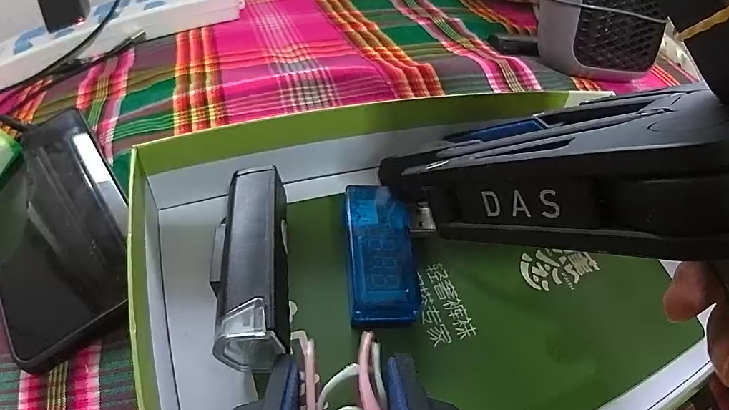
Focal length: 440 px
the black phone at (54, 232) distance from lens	16.7 centimeters
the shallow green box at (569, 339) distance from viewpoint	14.4 centimeters
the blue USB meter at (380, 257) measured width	2.2 centimeters
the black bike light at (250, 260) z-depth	12.6 centimeters
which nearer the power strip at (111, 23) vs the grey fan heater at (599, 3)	the grey fan heater
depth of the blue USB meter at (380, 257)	14.3 centimeters
